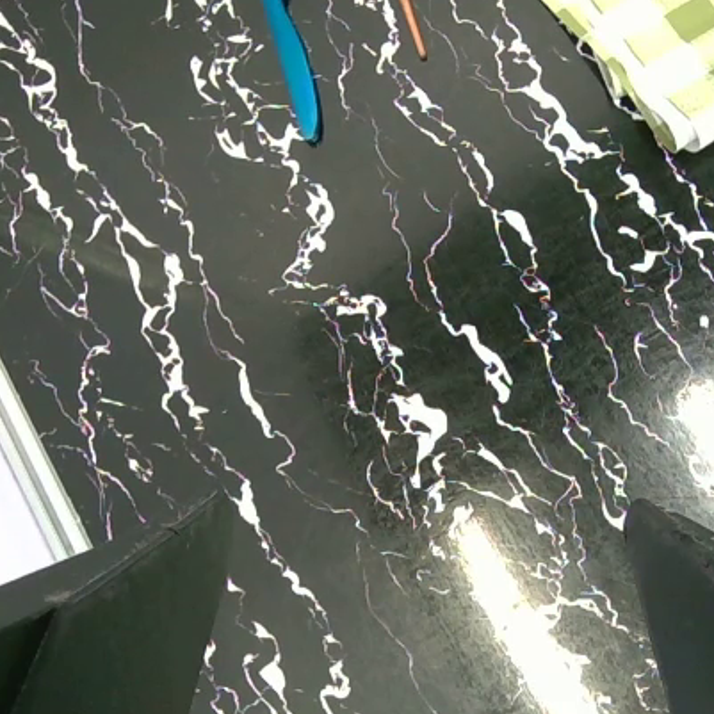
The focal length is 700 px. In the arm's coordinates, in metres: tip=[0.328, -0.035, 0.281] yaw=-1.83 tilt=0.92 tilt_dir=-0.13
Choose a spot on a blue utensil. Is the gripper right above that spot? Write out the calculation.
Blue utensil: at (289, 47)
Where the gripper would land: (507, 476)
Error right in the image ≈ -0.141 m
Error up in the image ≈ 0.272 m
Image right, in the arm's axes = (cos(yaw), sin(yaw)) = (cos(-1.83), sin(-1.83)) = (-0.256, -0.967)
Image up, in the arm's axes = (-sin(yaw), cos(yaw)) = (0.967, -0.256)
Move = error right · image right + error up · image up = -0.141 · (-0.256, -0.967) + 0.272 · (0.967, -0.256) = (0.299, 0.067) m
Goal = tip + move = (0.328, -0.035) + (0.299, 0.067) = (0.627, 0.032) m
Distance to move = √(0.299² + 0.067²) = 0.306 m
Lined up (within 0.02 m)? 0.306 ≥ 0.02, so no
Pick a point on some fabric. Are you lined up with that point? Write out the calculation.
Fabric: at (702, 59)
Where the gripper would land: (507, 476)
Error right in the image ≈ 0.107 m
Error up in the image ≈ 0.232 m
Image right, in the arm's axes = (cos(yaw), sin(yaw)) = (cos(-1.83), sin(-1.83)) = (-0.256, -0.967)
Image up, in the arm's axes = (-sin(yaw), cos(yaw)) = (0.967, -0.256)
Move = error right · image right + error up · image up = 0.107 · (-0.256, -0.967) + 0.232 · (0.967, -0.256) = (0.197, -0.163) m
Goal = tip + move = (0.328, -0.035) + (0.197, -0.163) = (0.525, -0.198) m
Distance to move = √(0.197² + (-0.163)²) = 0.256 m
Lined up (within 0.02 m)? 0.256 ≥ 0.02, so no
